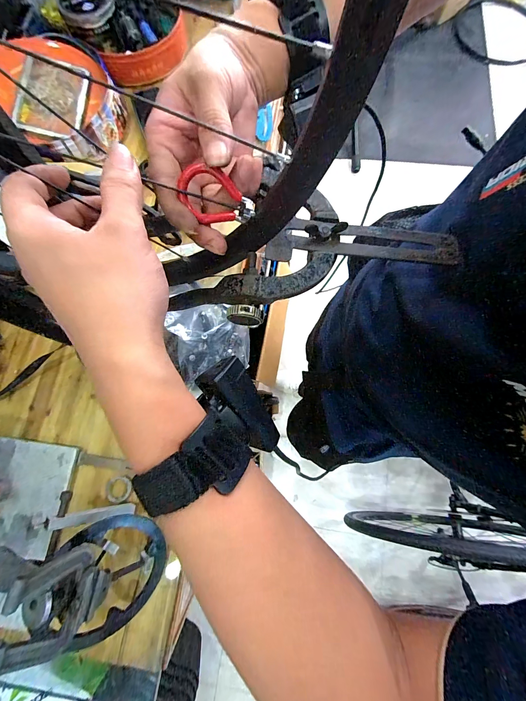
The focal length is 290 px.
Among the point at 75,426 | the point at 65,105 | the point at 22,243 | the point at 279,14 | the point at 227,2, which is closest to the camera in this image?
the point at 22,243

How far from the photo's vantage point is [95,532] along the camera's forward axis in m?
0.432

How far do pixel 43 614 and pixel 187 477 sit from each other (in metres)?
0.402

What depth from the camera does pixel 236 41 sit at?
0.213 meters

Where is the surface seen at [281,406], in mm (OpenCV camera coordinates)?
(82, 257, 1304)

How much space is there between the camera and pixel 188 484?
0.142 metres

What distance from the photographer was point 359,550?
1.205 metres

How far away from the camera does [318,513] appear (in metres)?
1.277

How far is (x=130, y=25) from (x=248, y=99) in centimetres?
84.1

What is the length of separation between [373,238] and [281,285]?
3.42 inches

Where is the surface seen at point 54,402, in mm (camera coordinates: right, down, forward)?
(-410, 102, 560)

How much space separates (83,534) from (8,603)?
0.127 meters

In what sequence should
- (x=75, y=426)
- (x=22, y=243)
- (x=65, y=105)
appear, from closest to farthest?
1. (x=22, y=243)
2. (x=75, y=426)
3. (x=65, y=105)

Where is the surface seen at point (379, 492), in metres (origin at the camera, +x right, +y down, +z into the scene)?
(0.516, 0.628, 1.263)

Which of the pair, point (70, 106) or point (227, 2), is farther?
point (227, 2)

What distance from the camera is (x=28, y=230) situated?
14.1 cm

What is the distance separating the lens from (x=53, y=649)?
13.49 inches

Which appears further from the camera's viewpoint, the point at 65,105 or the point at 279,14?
the point at 65,105

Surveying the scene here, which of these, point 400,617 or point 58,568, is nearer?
point 400,617

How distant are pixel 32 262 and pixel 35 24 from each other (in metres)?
1.018

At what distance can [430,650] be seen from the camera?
5.50 inches

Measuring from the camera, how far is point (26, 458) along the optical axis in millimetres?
533

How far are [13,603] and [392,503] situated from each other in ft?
4.396
